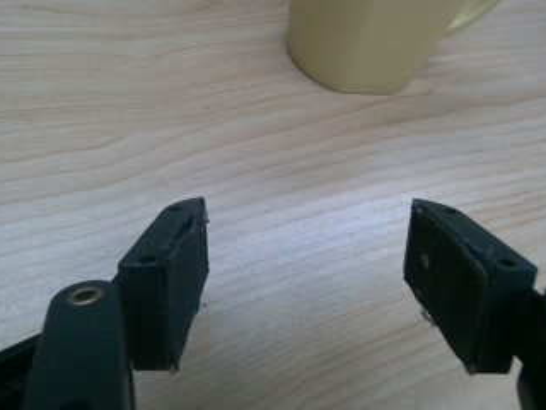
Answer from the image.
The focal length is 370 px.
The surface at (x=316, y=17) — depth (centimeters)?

~16.0 centimeters.

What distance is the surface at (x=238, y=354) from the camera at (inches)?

~4.4 inches.

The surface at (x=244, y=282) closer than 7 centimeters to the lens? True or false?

False.

